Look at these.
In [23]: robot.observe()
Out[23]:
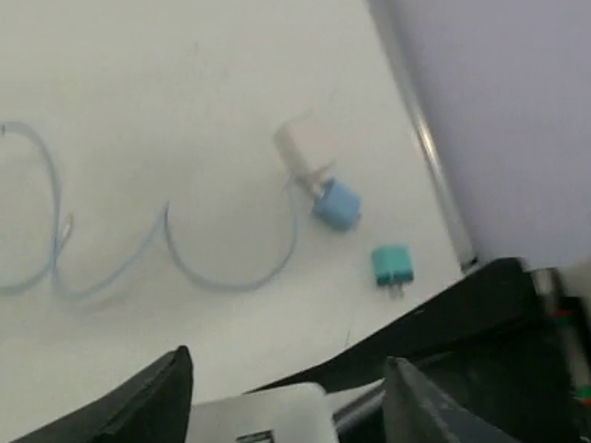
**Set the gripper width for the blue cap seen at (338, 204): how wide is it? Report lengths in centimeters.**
5.2

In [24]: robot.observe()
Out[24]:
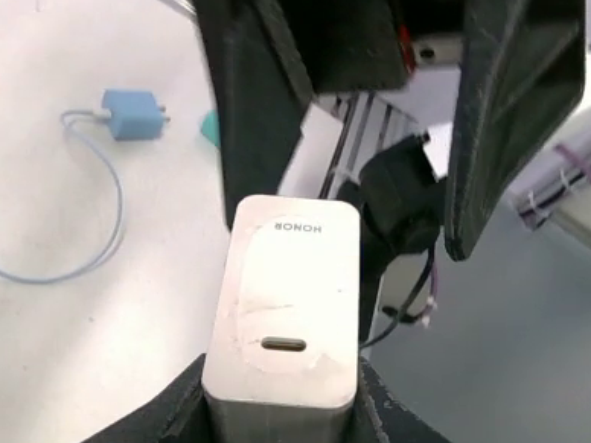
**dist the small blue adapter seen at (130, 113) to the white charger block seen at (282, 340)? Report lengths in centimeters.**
47.7

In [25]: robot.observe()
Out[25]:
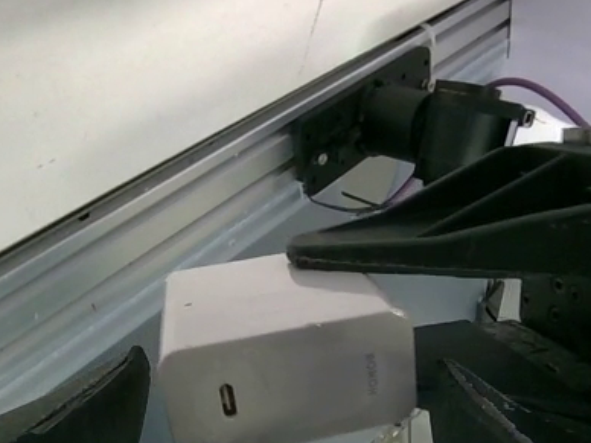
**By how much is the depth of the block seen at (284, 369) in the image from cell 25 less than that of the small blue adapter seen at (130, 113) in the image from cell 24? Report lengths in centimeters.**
40.8

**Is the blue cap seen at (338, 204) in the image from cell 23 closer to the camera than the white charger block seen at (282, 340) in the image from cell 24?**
No

